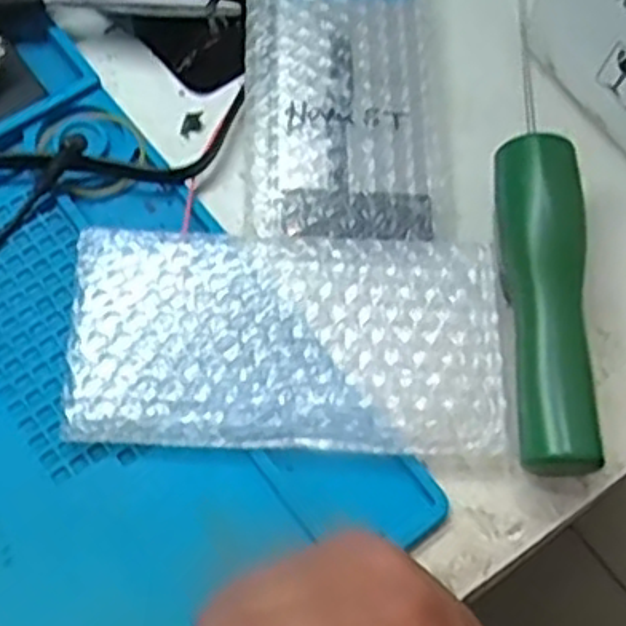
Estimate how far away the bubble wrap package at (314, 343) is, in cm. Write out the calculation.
Edge pixels: (68, 335), (505, 352)
Real span ~ 17.5 cm
Span in the image = sqrt((505 - 68)**2 + (352 - 335)**2) = 437 px
Focal length ~ 910 px
Distance = focal length * real span / span in the image = 910 * 17.5 / 437 = 36.4 cm
